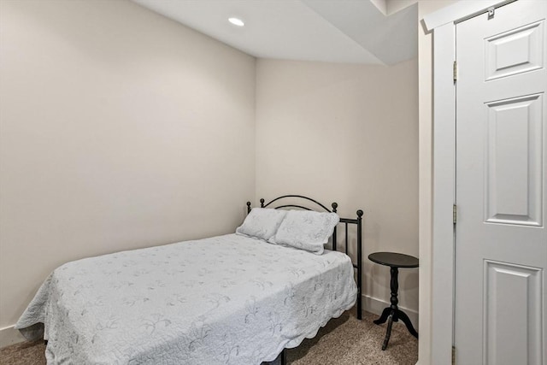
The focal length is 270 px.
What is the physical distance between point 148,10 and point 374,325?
3606mm

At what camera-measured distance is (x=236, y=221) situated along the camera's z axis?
350cm

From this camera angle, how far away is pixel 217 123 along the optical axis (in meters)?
3.27

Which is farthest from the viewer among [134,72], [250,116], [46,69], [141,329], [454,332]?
[250,116]

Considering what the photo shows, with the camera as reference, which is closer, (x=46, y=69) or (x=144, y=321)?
(x=144, y=321)

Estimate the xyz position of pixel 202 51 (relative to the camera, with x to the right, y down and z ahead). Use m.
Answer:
(-0.80, -1.49, 3.12)

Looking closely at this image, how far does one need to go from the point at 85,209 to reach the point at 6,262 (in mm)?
603

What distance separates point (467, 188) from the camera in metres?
1.43

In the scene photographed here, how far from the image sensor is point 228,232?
342cm

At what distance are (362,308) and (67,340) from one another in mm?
2348

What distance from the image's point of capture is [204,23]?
2.82 metres

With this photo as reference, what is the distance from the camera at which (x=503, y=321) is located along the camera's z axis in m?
1.33

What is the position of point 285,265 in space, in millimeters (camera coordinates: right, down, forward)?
(87, 625, 2066)

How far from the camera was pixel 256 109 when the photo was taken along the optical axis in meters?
3.71

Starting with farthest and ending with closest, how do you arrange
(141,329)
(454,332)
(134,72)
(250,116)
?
(250,116) > (134,72) > (454,332) > (141,329)

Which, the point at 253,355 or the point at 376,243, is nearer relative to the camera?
the point at 253,355

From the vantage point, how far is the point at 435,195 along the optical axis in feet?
5.02

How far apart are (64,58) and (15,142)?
76 centimetres

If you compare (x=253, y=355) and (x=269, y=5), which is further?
(x=269, y=5)

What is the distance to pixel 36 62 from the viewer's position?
2.11 metres

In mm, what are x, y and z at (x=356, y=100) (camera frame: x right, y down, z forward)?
(829, -817, 2727)

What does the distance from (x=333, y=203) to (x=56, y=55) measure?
2.73 meters

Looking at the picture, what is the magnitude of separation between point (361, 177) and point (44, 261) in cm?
281
